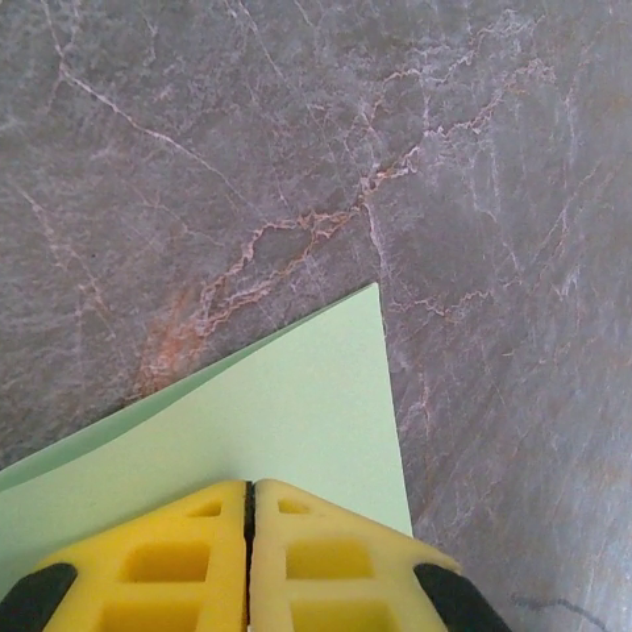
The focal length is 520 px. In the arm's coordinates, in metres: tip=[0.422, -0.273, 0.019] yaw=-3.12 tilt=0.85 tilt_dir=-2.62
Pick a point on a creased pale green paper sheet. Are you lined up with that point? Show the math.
Creased pale green paper sheet: pixel (296, 408)
Spot straight below the gripper: (237, 501)
Gap right in the image: about 0.014 m
Gap up in the image: about 0.016 m
Image right, in the arm's axes = (cos(yaw), sin(yaw)) = (cos(-3.12), sin(-3.12)) = (-1.000, -0.022)
Image up, in the arm's axes = (-sin(yaw), cos(yaw)) = (0.022, -1.000)
Move = gap right * image right + gap up * image up = 0.014 * (-1.000, -0.022) + 0.016 * (0.022, -1.000) = (-0.014, -0.016) m
Target = tip + move = (0.422, -0.273) + (-0.014, -0.016) = (0.408, -0.289) m
Length of the move = sqrt((-0.014)^2 + (-0.016)^2) = 0.021 m
Lined up (within 0.02 m)? 0.021 >= 0.02, so no
